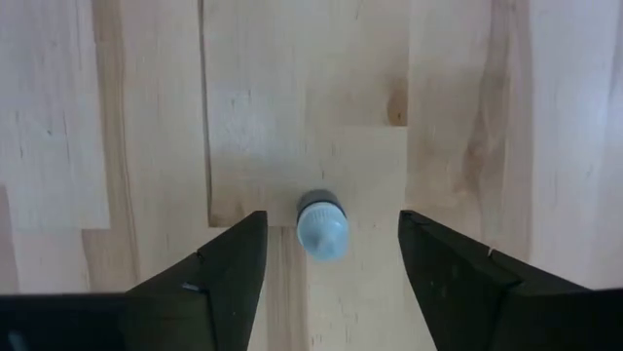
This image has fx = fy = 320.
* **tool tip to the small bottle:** 0.9 cm
